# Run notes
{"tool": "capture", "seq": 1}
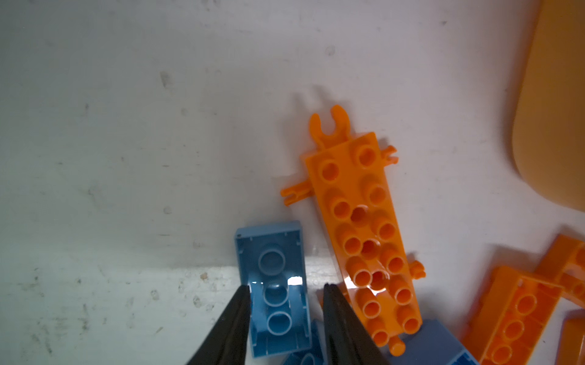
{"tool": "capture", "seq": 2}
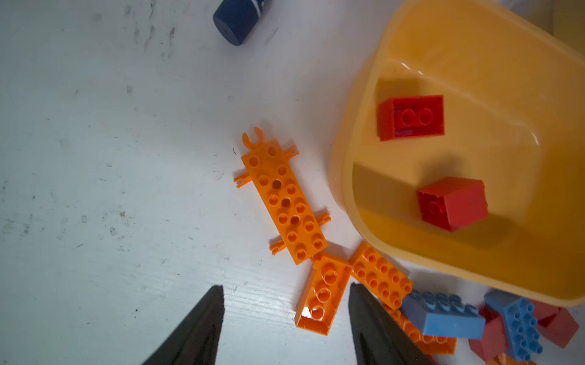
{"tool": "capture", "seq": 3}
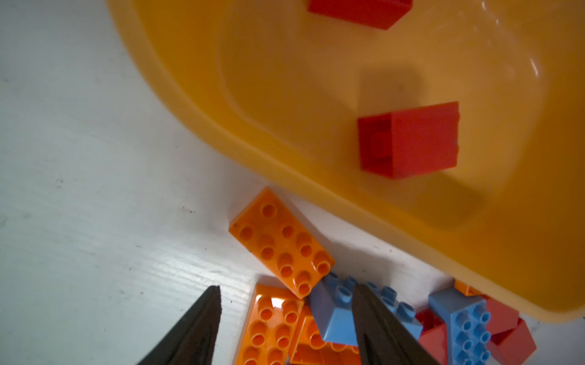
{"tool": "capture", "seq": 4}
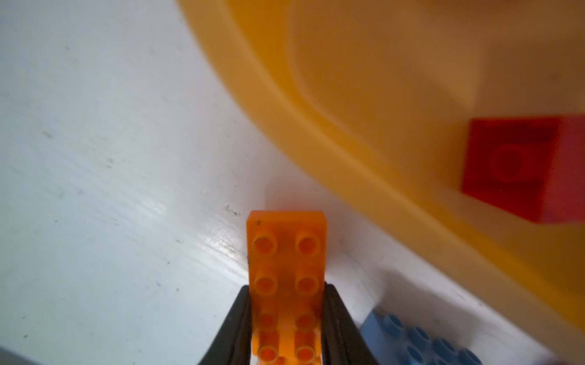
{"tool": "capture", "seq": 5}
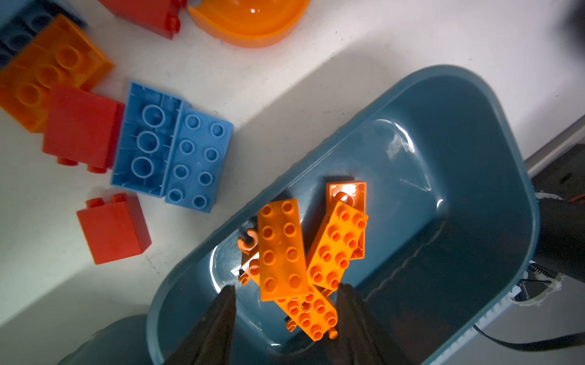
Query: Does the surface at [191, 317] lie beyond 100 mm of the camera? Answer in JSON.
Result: {"estimate": true}
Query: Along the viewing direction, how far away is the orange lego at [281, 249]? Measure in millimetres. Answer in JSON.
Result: {"estimate_mm": 143}
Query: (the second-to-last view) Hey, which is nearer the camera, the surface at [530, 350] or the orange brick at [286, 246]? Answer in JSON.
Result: {"estimate": "orange brick at [286, 246]"}
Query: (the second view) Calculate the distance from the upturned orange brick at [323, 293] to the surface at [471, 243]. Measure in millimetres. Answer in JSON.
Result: {"estimate_mm": 164}
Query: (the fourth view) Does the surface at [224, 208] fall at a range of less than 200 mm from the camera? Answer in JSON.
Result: {"estimate": true}
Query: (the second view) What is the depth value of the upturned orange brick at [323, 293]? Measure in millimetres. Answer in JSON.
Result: {"estimate_mm": 189}
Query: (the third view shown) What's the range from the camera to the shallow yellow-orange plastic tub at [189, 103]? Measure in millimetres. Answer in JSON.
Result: {"estimate_mm": 50}
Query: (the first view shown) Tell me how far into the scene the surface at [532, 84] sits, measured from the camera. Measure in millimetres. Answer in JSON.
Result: {"estimate_mm": 94}
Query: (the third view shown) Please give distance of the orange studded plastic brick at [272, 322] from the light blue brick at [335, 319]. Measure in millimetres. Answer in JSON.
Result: {"estimate_mm": 42}
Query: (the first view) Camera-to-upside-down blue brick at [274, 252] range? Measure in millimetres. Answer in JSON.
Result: {"estimate_mm": 98}
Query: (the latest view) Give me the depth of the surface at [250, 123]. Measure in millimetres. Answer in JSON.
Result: {"estimate_mm": 163}
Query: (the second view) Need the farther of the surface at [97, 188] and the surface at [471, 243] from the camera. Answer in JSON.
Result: {"estimate": "surface at [471, 243]"}
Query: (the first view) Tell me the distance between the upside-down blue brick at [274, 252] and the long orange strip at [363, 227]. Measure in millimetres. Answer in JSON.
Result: {"estimate_mm": 44}
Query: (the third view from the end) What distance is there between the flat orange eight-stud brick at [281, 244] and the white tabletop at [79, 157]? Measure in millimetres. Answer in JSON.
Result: {"estimate_mm": 112}
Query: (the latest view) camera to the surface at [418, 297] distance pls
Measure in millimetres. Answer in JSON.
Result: {"estimate_mm": 175}
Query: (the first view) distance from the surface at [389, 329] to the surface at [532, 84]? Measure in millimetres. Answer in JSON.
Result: {"estimate_mm": 128}
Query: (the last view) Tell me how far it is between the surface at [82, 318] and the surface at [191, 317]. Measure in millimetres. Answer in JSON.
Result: {"estimate_mm": 104}
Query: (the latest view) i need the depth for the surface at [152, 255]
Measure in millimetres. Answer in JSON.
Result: {"estimate_mm": 167}
